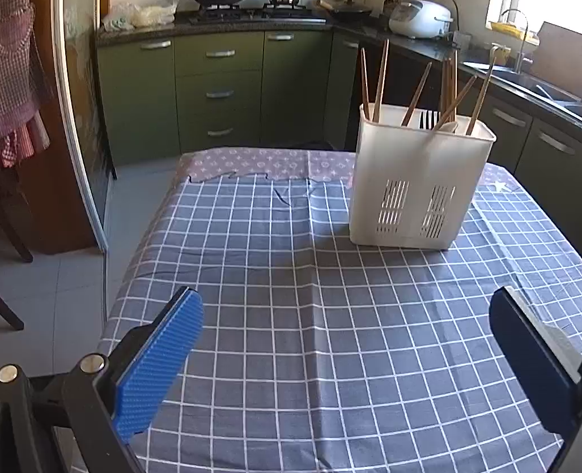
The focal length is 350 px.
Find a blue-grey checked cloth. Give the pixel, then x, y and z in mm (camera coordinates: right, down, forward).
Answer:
(348, 332), at (52, 92, 320)

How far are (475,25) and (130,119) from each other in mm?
1868

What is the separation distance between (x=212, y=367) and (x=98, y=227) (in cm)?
123.6

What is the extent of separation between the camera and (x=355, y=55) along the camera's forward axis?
5.033 feet

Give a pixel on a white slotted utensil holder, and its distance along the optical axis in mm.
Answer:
(419, 179), 343 mm

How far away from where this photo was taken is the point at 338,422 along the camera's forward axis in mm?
251

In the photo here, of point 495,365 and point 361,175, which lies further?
point 361,175

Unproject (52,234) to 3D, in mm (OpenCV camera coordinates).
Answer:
(-1047, 26, 1262)

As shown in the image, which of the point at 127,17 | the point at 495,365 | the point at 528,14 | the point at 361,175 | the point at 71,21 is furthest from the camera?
the point at 127,17

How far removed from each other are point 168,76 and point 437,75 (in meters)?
1.261

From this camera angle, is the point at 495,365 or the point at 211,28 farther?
the point at 211,28

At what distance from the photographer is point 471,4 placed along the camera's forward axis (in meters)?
1.330

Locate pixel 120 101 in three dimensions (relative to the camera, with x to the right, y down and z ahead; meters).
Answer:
(-0.888, -0.644, 1.525)

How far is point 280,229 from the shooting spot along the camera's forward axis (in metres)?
0.436

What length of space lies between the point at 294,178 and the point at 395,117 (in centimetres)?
20.5

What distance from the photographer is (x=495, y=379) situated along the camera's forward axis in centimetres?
26.7

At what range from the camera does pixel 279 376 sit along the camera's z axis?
11.21 inches

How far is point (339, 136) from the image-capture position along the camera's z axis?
6.323 feet

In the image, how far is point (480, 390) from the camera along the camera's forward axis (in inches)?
10.28
